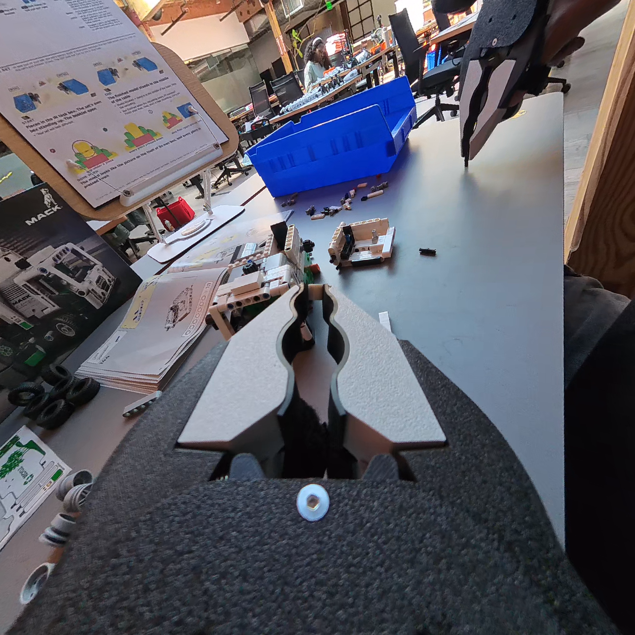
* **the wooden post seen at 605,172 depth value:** 60.4 centimeters
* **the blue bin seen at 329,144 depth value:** 46.5 centimeters
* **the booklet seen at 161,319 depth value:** 35.8 centimeters
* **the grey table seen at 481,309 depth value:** 20.4 centimeters
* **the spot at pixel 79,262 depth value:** 41.9 centimeters
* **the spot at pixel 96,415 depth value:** 27.6 centimeters
